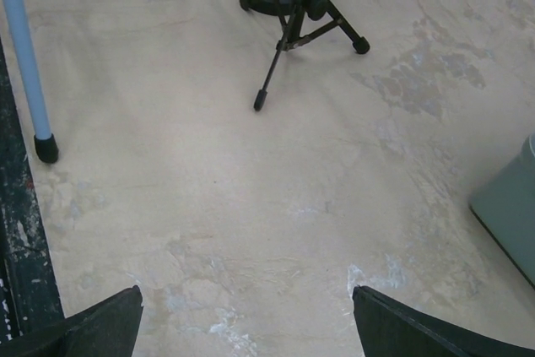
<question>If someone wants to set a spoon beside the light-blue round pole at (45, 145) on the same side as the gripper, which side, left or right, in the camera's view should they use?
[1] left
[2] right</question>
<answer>[2]</answer>
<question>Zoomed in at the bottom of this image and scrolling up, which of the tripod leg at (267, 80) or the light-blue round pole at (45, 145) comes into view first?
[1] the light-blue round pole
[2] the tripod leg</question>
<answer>[1]</answer>
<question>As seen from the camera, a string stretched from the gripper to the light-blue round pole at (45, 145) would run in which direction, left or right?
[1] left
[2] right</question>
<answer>[1]</answer>
